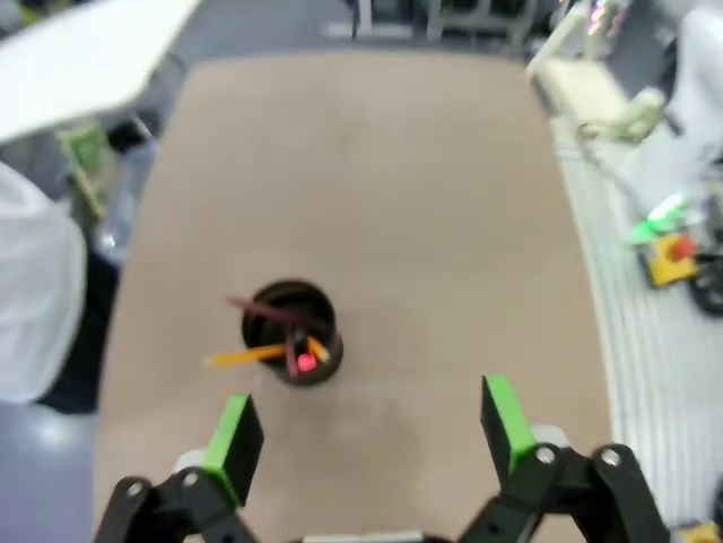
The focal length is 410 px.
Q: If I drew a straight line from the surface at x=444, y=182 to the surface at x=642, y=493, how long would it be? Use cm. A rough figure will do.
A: Around 49cm, point to point.
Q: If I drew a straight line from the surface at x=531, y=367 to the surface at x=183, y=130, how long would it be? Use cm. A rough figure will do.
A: Around 59cm, point to point.
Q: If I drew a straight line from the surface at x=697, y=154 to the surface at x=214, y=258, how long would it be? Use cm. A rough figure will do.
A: Around 74cm, point to point.
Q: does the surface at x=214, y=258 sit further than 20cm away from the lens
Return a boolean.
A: true
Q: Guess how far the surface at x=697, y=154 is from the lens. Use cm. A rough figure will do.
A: Estimated at 48cm.
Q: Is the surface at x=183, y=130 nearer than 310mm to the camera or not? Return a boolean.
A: false
